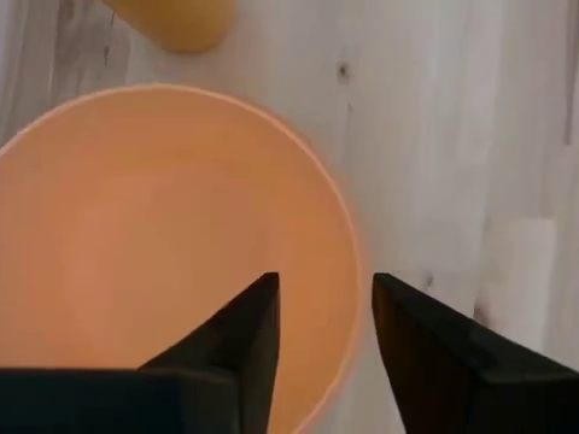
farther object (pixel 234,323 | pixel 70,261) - pixel 70,261
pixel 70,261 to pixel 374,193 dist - 17.5 centimetres
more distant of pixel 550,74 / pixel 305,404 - pixel 550,74
